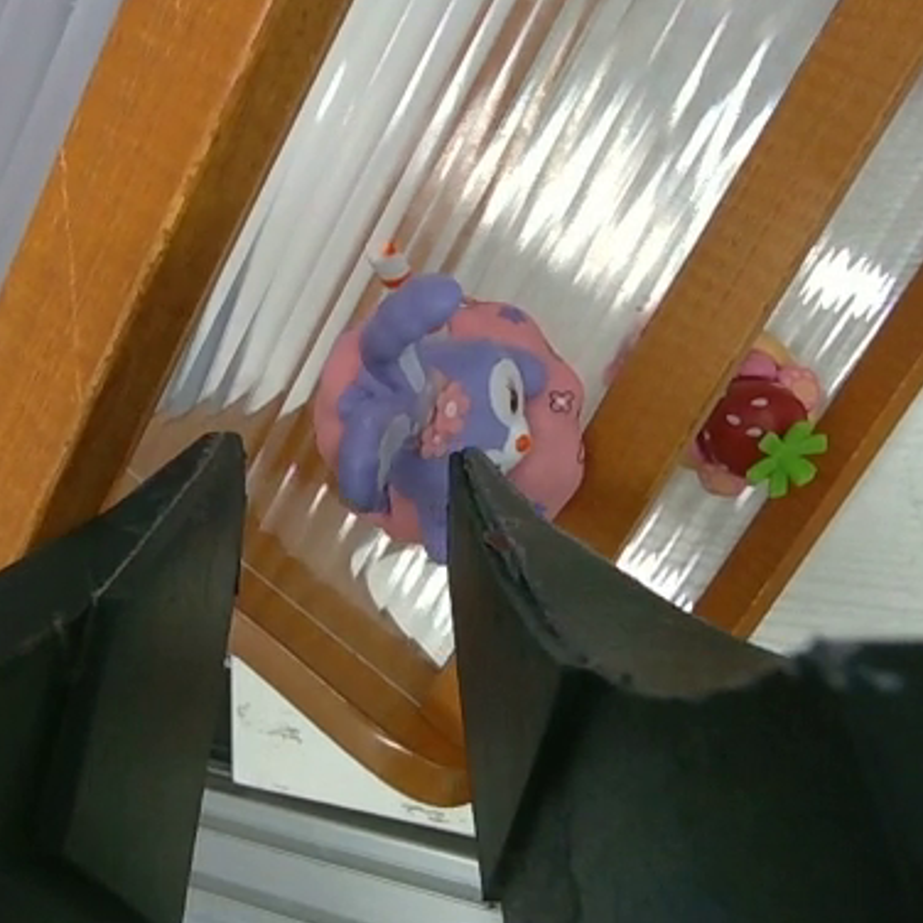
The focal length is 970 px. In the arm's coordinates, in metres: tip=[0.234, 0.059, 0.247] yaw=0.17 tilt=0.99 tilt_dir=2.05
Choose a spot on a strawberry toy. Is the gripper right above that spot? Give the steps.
Strawberry toy: pixel (752, 428)
Spot straight below the gripper: (635, 416)
Gap right in the picture: about 0.047 m
Gap up in the picture: about -0.001 m
Picture right, in the arm's axes = (cos(yaw), sin(yaw)) = (cos(0.17), sin(0.17)) = (0.986, 0.169)
Picture up, in the arm's axes = (-sin(yaw), cos(yaw)) = (-0.169, 0.986)
Move = gap right * picture right + gap up * picture up = 0.047 * (0.986, 0.169) + (-0.001) * (-0.169, 0.986) = (0.047, 0.007) m
Target = tip + move = (0.234, 0.059) + (0.047, 0.007) = (0.281, 0.066) m
Distance to move = sqrt(0.047^2 + 0.007^2) = 0.048 m
Lined up (within 0.02 m)? 0.048 >= 0.02, so no
